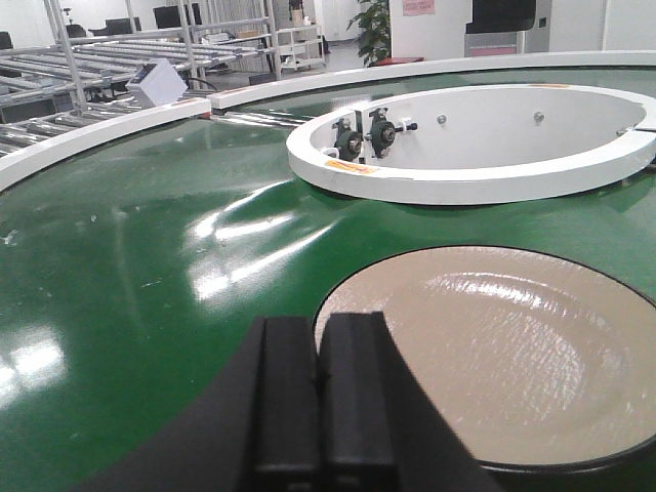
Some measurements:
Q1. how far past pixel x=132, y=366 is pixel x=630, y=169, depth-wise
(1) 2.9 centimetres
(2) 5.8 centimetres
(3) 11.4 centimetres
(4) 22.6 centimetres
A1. 4

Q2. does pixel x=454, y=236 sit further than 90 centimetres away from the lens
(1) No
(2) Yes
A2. 1

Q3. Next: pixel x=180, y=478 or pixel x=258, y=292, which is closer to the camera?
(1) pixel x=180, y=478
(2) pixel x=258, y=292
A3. 1

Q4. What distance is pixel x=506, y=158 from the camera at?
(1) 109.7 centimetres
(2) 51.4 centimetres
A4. 1

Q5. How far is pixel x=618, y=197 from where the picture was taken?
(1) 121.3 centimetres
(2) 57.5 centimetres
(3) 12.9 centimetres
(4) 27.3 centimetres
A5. 2

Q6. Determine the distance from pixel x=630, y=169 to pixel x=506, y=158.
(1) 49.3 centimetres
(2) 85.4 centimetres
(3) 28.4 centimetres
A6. 1

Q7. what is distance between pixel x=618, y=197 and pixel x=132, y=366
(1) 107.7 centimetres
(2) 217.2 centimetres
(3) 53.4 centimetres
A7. 3

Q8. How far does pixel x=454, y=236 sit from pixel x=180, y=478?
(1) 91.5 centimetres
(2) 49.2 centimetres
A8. 2

